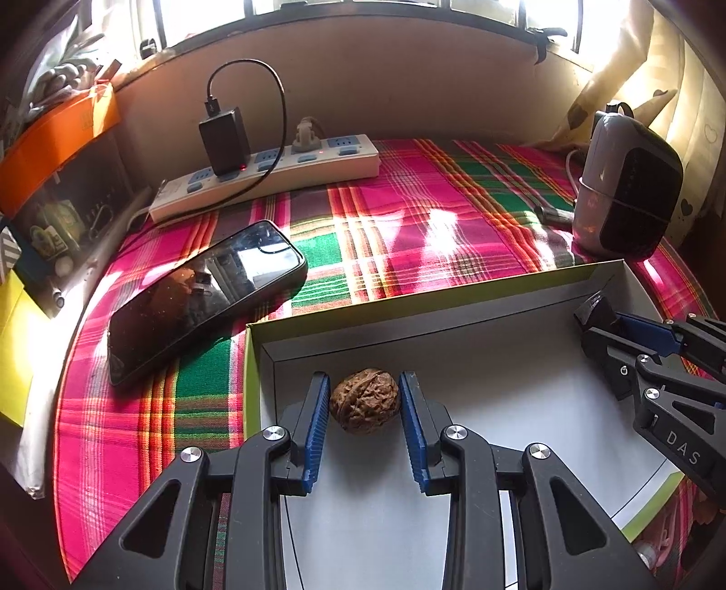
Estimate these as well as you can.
Would the phone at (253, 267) get closer to the centre if the camera's view shifted left?
yes

Which direction should the walnut be pushed, away from the camera or toward the camera, so it ends up the same distance from the lens as the phone?
away from the camera

For a person standing where the camera is and facing the same way, which hand, right or left, is farther from the phone?
right

If a depth cutoff kept only the closer of the power strip and the walnut, would the power strip be kept?
no

